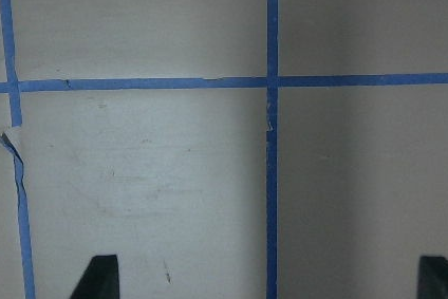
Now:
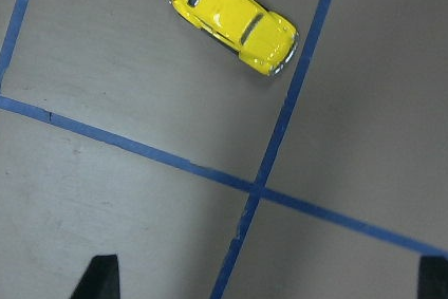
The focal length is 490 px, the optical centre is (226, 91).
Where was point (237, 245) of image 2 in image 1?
[273, 136]
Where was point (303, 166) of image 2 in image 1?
[306, 45]
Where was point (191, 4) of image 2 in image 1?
out of view
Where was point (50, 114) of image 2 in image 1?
[67, 82]
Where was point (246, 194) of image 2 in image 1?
[264, 89]
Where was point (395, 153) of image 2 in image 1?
[385, 3]
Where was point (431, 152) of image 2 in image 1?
out of view
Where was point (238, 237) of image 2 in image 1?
[271, 128]
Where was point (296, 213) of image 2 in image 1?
[315, 90]
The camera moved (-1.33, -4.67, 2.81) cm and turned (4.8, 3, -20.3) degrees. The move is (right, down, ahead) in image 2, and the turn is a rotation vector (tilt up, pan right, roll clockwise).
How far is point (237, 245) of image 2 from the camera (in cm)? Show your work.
Same point in image 1: (273, 136)
Lens distortion: small
Without the rotation = (273, 136) rotated by (-4.8, -3, 20.3) degrees = (222, 186)
Disparity in y = 186 - 245 = -59 px
Pixels from centre = 186 - 91 = 95 px
Depth = (focal length * move down - pixels from centre * move ahead) / disparity = (490 * (-4.67) - 95 * 2.81) / (-59) = (-2288.3 - 266.95) / (-59) = -2555.25 / (-59) = 43.3 cm
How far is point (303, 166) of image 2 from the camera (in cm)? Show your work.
Same point in image 1: (306, 45)
Lens distortion: small
Without the rotation = (306, 45) rotated by (-4.8, -3, 20.3) degrees = (284, 111)
Disparity in y = 111 - 166 = -55 px
Pixels from centre = 111 - 91 = 20 px
Depth = (focal length * move down - pixels from centre * move ahead) / disparity = (490 * (-4.67) - 20 * 2.81) / (-55) = (-2288.3 - 56.2) / (-55) = -2344.5 / (-55) = 42.6 cm
